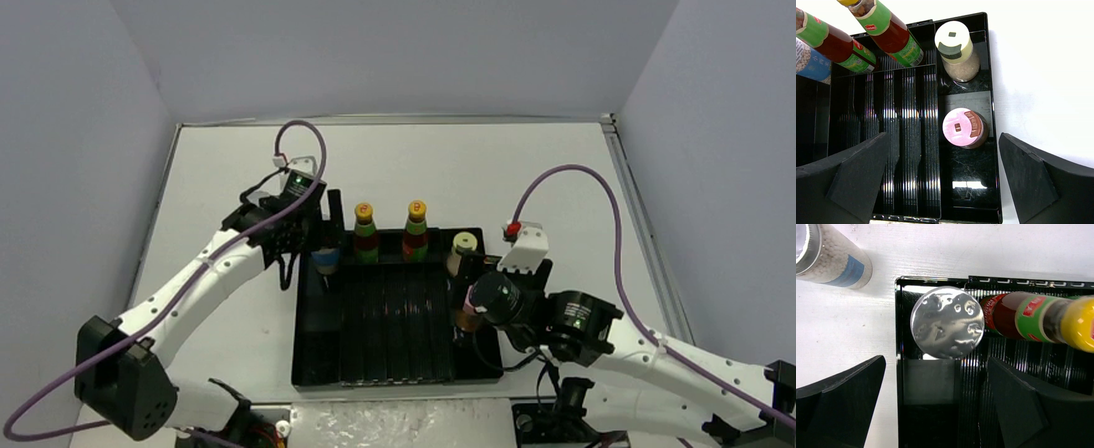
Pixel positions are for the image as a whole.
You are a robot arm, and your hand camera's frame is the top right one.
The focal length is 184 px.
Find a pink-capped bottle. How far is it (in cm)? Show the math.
Pixel: (962, 128)
Edge pixels: (957, 145), (972, 111)
Size in the image = √((972 − 957)² + (145 − 111)²) = 37 px
Physical size ≈ 4.5 cm
Distance from the camera = focal length × physical size / size in the image = 184 × 4.5 / 37 = 22.4 cm
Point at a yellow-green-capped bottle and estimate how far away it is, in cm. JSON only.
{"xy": [954, 46], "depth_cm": 23.8}
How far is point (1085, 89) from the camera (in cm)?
29.1
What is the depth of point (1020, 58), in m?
0.32
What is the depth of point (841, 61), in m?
0.30
